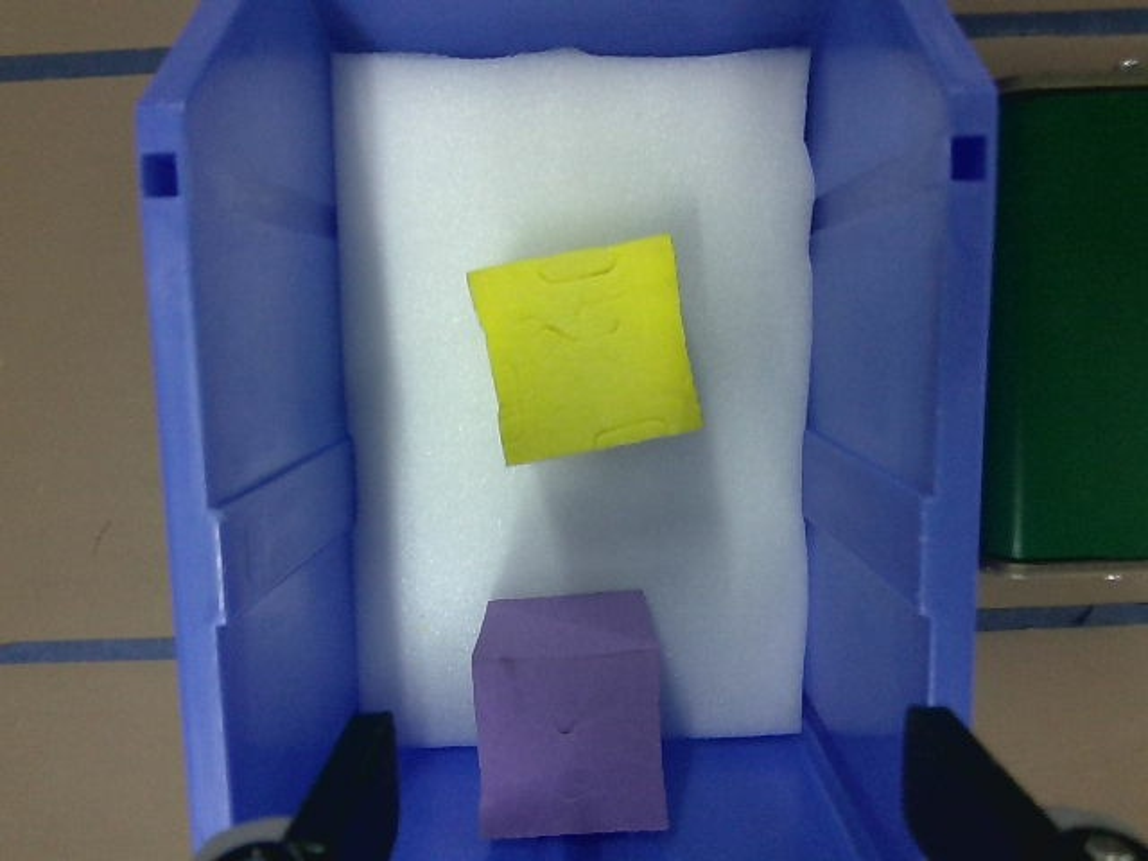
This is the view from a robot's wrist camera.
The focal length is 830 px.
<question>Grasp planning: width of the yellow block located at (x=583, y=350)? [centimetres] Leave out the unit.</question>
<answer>5.7</answer>
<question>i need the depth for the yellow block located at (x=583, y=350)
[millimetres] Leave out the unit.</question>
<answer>243</answer>
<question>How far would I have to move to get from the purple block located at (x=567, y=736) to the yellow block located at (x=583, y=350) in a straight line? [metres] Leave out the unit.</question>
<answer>0.120</answer>
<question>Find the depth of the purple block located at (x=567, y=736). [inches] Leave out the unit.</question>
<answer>10.2</answer>
